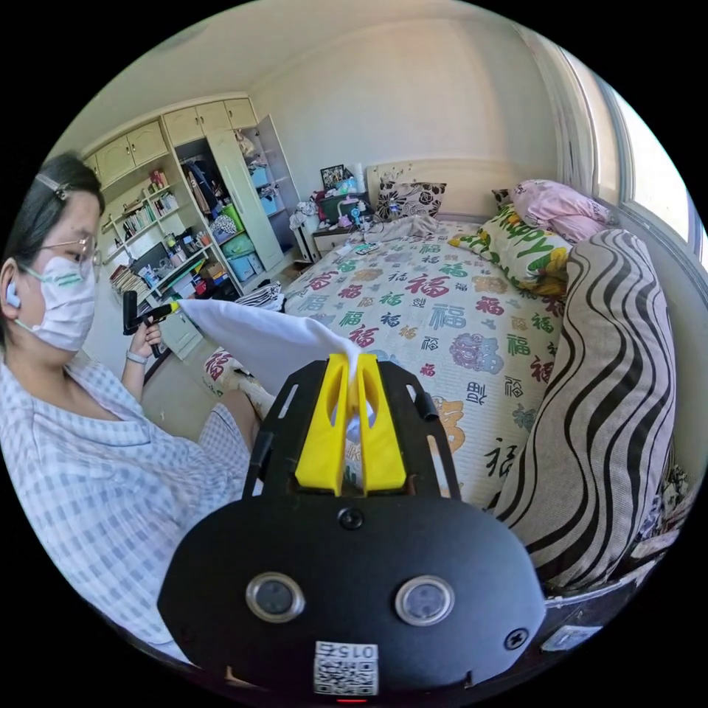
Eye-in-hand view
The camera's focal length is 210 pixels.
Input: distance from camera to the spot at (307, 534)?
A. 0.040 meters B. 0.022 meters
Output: A
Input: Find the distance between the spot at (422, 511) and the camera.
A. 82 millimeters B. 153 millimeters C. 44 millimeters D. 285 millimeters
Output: C
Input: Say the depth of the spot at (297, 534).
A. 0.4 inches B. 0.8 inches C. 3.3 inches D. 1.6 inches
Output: D
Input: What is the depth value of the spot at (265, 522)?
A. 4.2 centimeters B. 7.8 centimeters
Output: A
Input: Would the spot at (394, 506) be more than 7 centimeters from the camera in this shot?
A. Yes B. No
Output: B
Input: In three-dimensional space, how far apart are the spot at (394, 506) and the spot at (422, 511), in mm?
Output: 8 millimeters.
